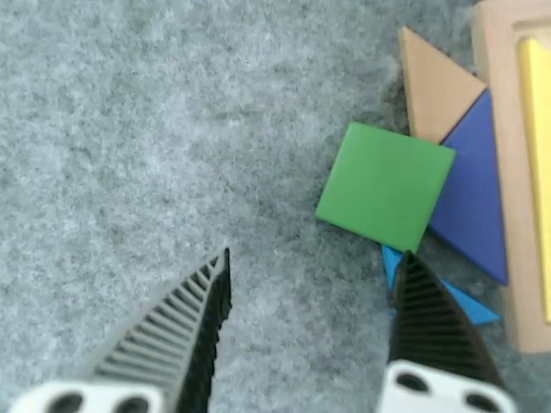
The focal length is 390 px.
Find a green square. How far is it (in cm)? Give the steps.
Pixel: (386, 184)
Endpoints: (333, 162), (435, 204)
Span in pixels = √((435 - 333)² + (204 - 162)²) = 110 px
Actual span ≈ 3.4 cm
Depth = focal length · actual span / span in pixels = 390 · 3.4 / 110 = 12.1 cm
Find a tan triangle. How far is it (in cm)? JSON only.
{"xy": [435, 86], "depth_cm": 13.0}
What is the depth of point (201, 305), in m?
0.099
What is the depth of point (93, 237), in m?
0.148
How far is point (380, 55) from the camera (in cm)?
13.6
